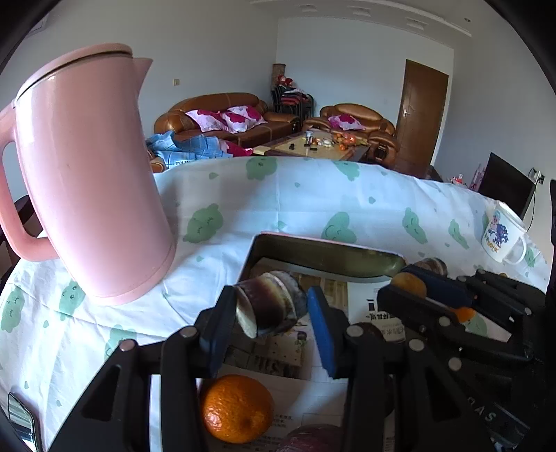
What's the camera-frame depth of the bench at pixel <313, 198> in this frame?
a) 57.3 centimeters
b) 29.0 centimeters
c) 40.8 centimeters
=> b
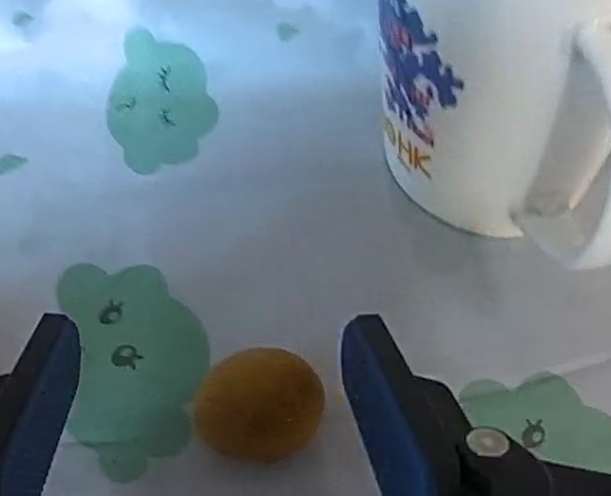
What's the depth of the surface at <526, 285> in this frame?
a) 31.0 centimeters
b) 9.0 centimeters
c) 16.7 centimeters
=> c
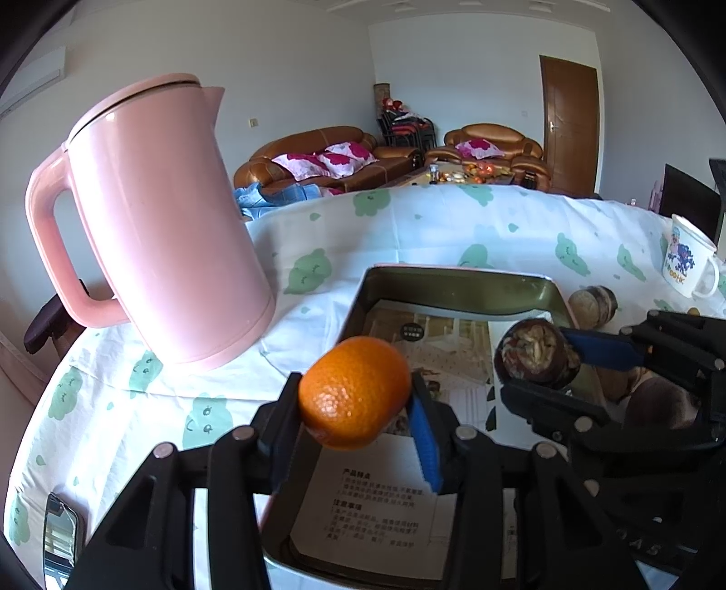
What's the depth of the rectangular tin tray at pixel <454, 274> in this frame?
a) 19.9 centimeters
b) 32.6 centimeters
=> a
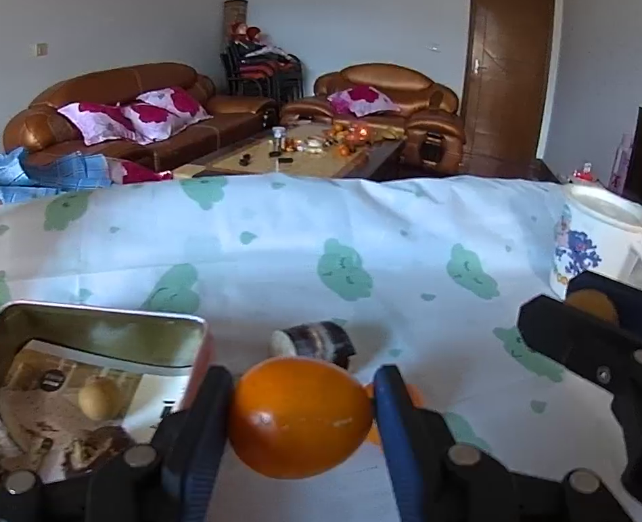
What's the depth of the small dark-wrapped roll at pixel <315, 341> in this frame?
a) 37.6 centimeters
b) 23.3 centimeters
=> b
